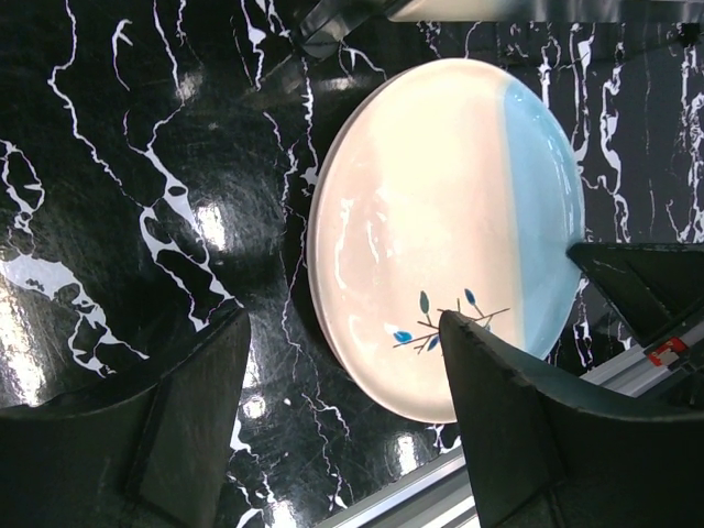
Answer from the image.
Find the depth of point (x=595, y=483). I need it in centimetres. Around 6.1 cm.
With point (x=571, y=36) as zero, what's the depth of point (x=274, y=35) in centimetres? Around -10.0 cm.
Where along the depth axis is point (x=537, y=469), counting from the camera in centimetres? Around 7.6 cm.
